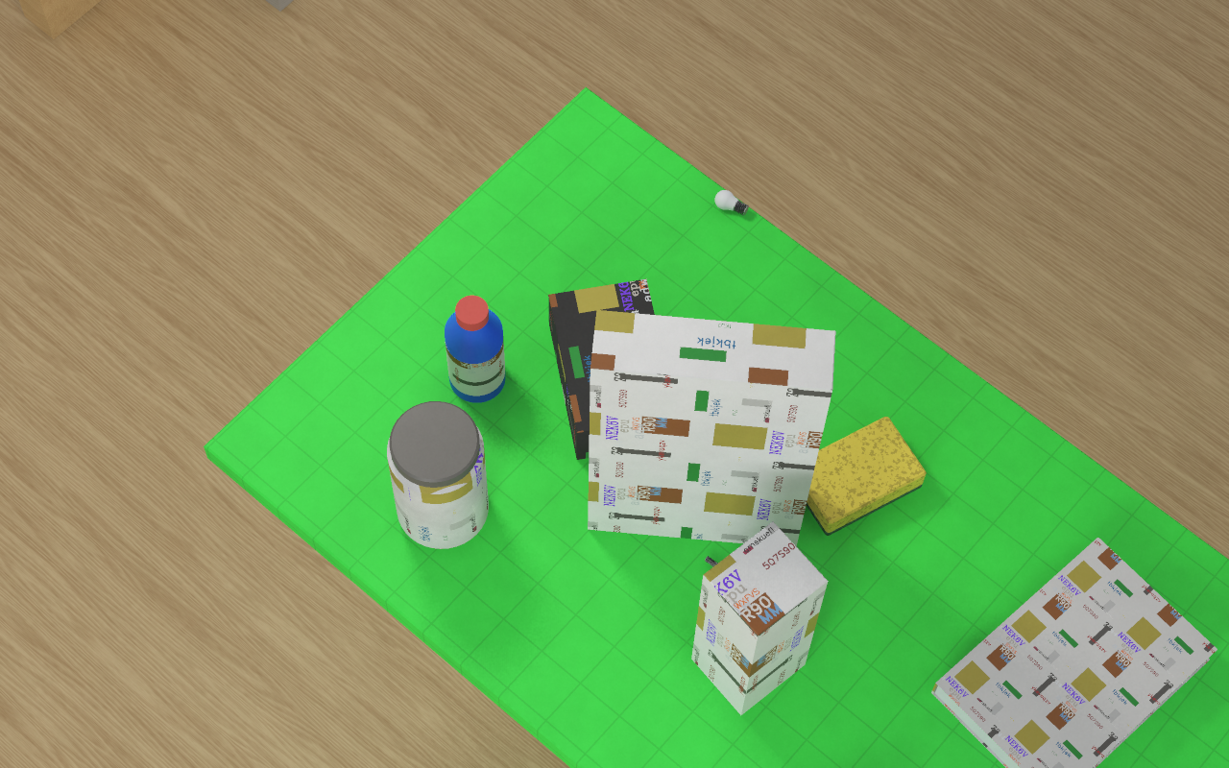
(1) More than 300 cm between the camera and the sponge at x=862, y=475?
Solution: no
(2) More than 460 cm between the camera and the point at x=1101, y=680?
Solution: no
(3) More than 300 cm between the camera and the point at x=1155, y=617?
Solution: no
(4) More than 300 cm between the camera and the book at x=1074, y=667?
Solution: no
